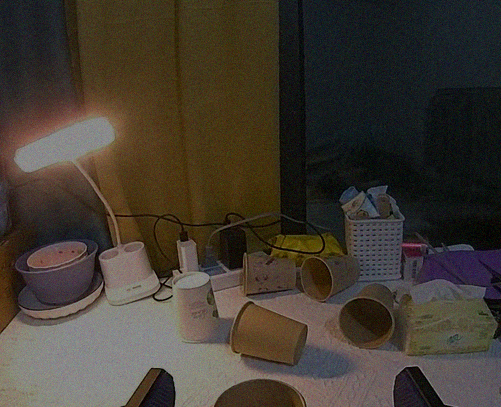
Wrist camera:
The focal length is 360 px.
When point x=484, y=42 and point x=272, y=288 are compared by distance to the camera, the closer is point x=272, y=288.
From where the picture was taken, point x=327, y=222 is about 0.75 meters away.
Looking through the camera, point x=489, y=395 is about 0.29 meters away.
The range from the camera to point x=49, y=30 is 0.49 meters.
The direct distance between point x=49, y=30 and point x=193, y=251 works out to 0.48 meters.
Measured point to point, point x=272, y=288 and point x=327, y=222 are 0.24 meters apart.
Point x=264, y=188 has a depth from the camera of 0.65 meters.
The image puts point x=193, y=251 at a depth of 0.61 meters.
